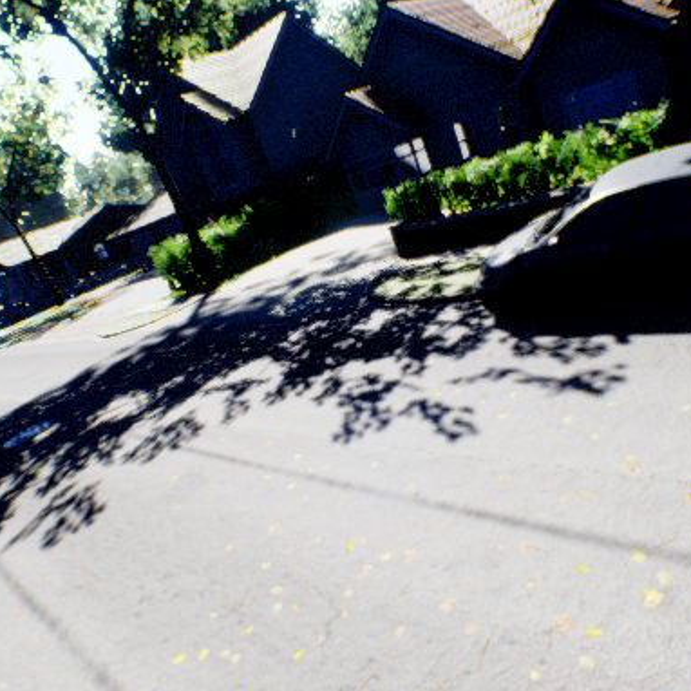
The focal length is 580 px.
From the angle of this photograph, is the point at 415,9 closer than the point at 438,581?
No

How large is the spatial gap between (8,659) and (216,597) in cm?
224

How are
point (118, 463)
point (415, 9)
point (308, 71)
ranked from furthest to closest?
point (308, 71) → point (415, 9) → point (118, 463)

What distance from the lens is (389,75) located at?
24.6 metres

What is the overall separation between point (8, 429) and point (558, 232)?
13.9 m

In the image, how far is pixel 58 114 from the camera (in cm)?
4502

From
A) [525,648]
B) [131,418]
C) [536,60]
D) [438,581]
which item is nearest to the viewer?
[525,648]

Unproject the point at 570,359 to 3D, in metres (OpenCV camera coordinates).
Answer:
(2.76, 0.15, 6.95)

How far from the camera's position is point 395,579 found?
15.5 ft

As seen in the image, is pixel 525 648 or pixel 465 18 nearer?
pixel 525 648

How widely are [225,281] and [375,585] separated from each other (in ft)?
69.3

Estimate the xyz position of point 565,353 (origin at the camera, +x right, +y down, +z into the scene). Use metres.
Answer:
(2.76, 0.09, 7.13)

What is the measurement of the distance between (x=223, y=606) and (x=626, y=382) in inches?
179

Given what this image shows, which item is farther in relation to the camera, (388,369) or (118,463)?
(118,463)

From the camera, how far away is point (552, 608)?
3.87m

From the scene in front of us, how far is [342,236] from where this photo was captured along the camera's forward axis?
80.0 feet

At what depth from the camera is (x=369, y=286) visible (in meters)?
13.8

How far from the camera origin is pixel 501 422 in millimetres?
6238

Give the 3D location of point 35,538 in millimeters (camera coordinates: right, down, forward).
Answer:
(-4265, 2645, 8263)

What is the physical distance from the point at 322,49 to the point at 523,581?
36.9 meters

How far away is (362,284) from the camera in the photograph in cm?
1448

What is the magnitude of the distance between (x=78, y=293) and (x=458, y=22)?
134 feet

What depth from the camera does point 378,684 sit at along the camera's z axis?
3.89m
